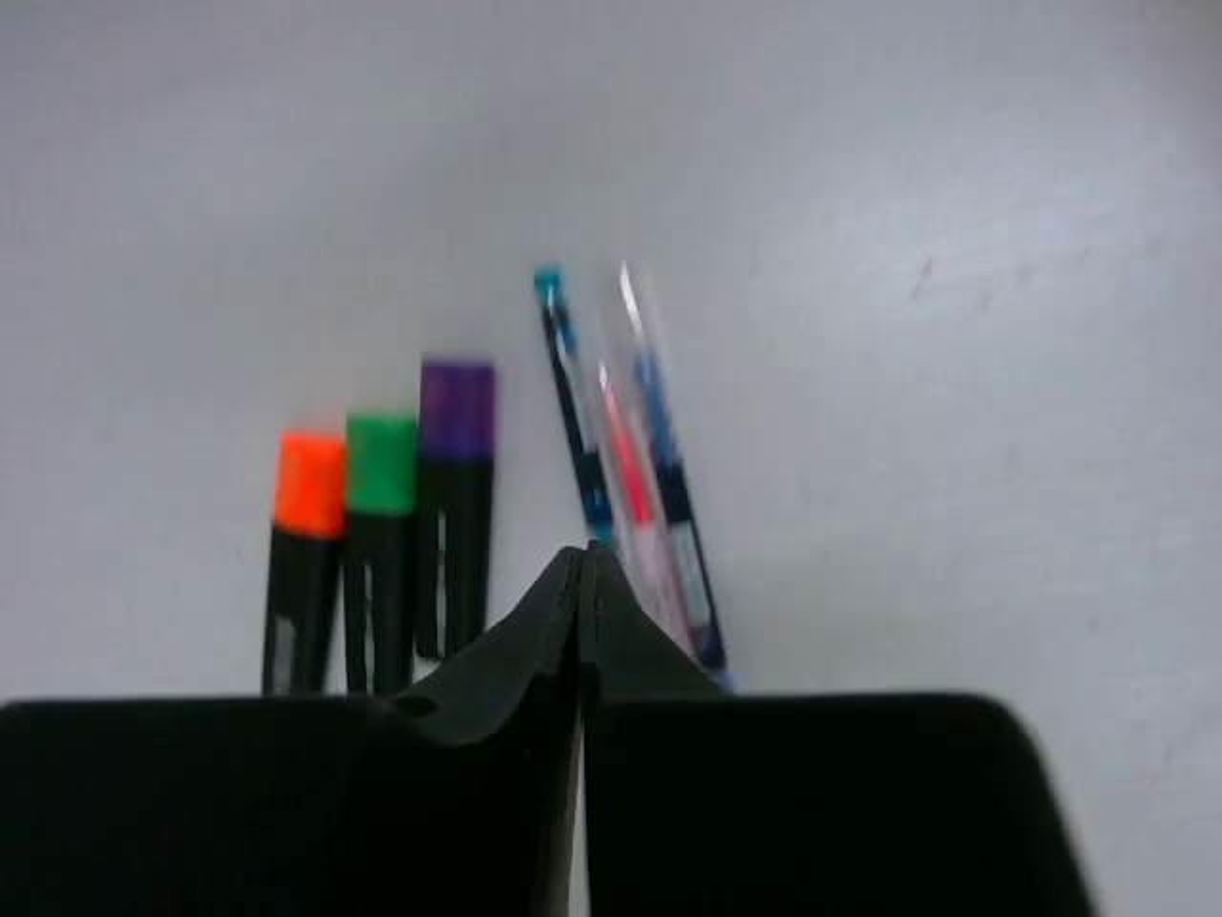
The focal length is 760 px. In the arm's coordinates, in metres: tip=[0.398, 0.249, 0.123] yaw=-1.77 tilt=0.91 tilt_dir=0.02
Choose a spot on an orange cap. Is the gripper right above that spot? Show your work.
Orange cap: pixel (312, 457)
Going straight down, the gripper lands at: (681, 526)
Gap right in the picture ≈ -0.127 m
Gap up in the picture ≈ 0.023 m
Picture right, in the arm's axes = (cos(yaw), sin(yaw)) = (cos(-1.77), sin(-1.77)) = (-0.198, -0.980)
Picture up, in the arm's axes = (-sin(yaw), cos(yaw)) = (0.980, -0.198)
Move = gap right × picture right + gap up × picture up = -0.127 × (-0.198, -0.980) + 0.023 × (0.980, -0.198) = (0.048, 0.120) m
Target = tip + move = (0.398, 0.249) + (0.048, 0.120) = (0.446, 0.369) m
Distance to move = √(0.048² + 0.120²) = 0.129 m
Lined up (within 0.02 m)? 0.129 ≥ 0.02, so no
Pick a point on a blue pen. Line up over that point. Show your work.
Blue pen: pixel (558, 325)
Going straight down, the gripper lands at: (681, 526)
Gap right in the picture ≈ -0.040 m
Gap up in the picture ≈ 0.065 m
Picture right, in the arm's axes = (cos(yaw), sin(yaw)) = (cos(-1.77), sin(-1.77)) = (-0.198, -0.980)
Picture up, in the arm's axes = (-sin(yaw), cos(yaw)) = (0.980, -0.198)
Move = gap right × picture right + gap up × picture up = -0.040 × (-0.198, -0.980) + 0.065 × (0.980, -0.198) = (0.072, 0.026) m
Target = tip + move = (0.398, 0.249) + (0.072, 0.026) = (0.470, 0.275) m
Distance to move = √(0.072² + 0.026²) = 0.077 m
Lined up before the move (within 0.02 m)? 0.077 ≥ 0.02, so no
